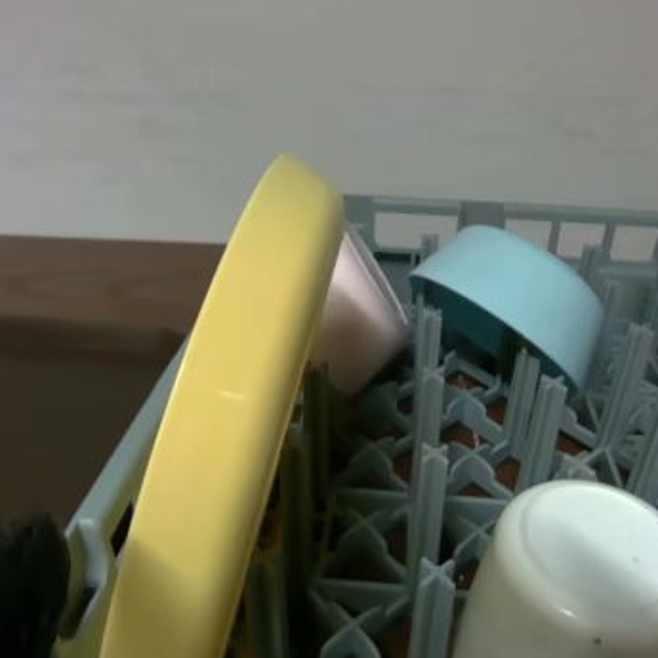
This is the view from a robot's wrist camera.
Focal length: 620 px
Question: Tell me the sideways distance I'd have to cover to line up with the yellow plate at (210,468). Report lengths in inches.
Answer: 1.2 in to the left

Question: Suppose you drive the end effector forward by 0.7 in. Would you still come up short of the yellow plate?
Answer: yes

